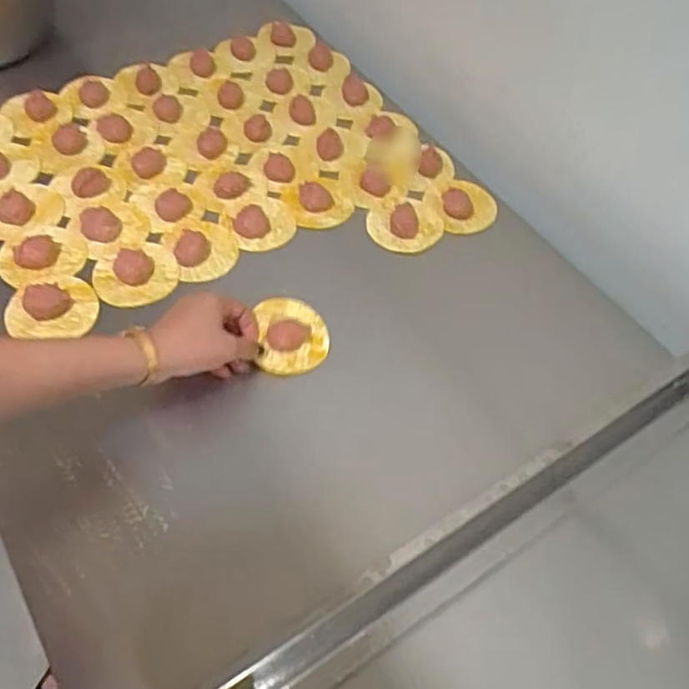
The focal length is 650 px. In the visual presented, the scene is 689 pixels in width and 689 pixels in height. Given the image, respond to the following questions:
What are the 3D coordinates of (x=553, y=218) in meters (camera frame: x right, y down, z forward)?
(0.262, -0.158, 0.812)

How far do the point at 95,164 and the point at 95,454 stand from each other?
0.355 meters

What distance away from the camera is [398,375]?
0.657 meters

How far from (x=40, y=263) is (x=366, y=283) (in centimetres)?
32.9

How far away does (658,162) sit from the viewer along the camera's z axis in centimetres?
66.4

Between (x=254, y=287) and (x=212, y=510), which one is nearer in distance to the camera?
(x=254, y=287)

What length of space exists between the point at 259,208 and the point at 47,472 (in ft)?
1.132

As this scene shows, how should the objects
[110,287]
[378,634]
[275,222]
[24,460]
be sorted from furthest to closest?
[275,222] → [110,287] → [24,460] → [378,634]

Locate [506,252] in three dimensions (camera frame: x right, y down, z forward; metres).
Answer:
(0.178, -0.101, 0.711)

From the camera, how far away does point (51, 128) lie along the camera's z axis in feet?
2.511

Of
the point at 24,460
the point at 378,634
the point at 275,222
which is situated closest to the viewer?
the point at 378,634

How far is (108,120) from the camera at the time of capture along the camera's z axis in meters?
0.776

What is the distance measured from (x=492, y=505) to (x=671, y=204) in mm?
409

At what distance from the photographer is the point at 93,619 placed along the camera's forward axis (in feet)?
1.563

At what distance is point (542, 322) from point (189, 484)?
0.428 m

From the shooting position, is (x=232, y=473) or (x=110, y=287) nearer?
(x=110, y=287)

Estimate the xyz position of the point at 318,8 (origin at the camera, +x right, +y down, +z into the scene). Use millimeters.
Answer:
(-43, -549, 1060)

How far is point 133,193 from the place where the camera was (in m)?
0.719

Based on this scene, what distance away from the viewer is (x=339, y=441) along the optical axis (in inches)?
27.56

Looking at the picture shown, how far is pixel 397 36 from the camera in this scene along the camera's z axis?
932mm

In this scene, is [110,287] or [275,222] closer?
[110,287]

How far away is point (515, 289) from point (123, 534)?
17.60 inches

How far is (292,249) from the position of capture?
69.2 cm
